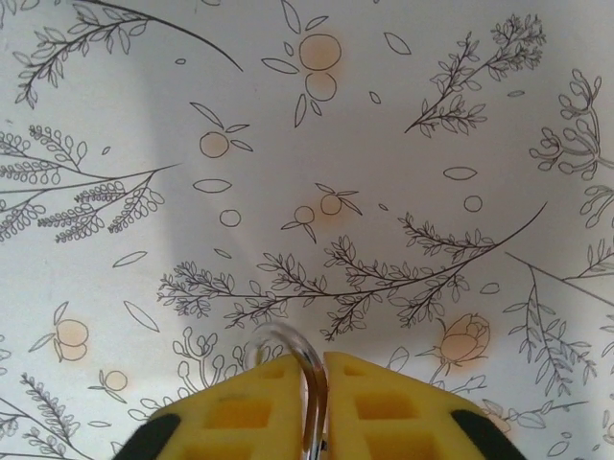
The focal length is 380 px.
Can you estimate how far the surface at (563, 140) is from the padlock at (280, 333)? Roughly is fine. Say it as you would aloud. Eleven centimetres
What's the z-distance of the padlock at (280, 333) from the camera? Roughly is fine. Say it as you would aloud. Twelve centimetres
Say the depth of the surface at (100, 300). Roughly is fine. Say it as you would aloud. Twelve centimetres
